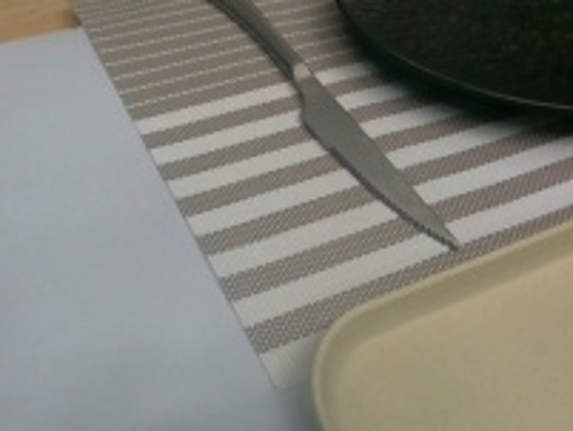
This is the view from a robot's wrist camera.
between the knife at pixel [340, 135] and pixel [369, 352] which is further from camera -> the knife at pixel [340, 135]
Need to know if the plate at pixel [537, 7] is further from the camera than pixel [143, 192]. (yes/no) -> yes
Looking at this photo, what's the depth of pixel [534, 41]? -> 34.4 cm
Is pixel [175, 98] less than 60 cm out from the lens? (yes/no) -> yes
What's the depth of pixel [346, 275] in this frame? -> 23.8 cm
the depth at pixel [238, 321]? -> 22.1 cm
